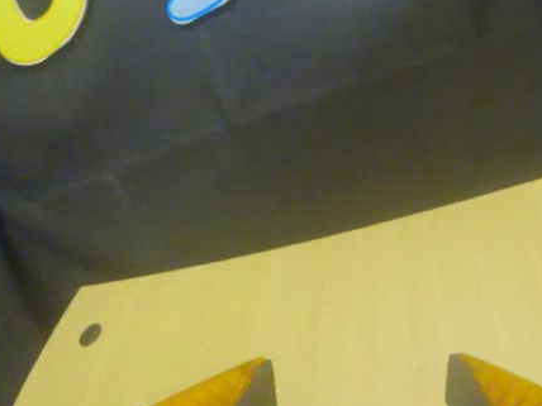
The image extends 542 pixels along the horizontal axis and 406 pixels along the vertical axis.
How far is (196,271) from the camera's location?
69.3 centimetres

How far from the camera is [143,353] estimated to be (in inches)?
21.49

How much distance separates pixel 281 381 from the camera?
0.40 m

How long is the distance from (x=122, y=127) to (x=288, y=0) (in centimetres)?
35.4

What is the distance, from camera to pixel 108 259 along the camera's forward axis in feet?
2.73

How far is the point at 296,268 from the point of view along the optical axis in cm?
57.0

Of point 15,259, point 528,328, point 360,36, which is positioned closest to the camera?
point 528,328

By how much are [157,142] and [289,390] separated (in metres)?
0.46

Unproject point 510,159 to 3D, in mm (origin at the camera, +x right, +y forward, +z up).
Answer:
(328, 485, 67)

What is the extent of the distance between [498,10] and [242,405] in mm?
517

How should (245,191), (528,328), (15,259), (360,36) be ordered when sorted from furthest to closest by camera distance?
(15,259)
(245,191)
(360,36)
(528,328)

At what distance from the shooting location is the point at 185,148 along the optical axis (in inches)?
24.55

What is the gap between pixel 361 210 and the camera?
0.59 m

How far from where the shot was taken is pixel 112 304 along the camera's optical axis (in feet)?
2.38

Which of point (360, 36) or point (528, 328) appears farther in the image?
point (360, 36)

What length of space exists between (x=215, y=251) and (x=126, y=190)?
0.21m

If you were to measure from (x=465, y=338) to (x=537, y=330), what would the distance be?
0.235ft

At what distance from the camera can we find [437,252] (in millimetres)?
461

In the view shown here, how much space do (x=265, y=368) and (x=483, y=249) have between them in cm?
37.4

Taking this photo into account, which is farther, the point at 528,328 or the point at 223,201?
the point at 223,201

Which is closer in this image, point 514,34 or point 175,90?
point 514,34

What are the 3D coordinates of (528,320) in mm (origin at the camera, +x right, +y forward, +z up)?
(237, 313, -132)

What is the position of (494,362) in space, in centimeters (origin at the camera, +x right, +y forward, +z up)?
(19.2, 29.8, -16.8)
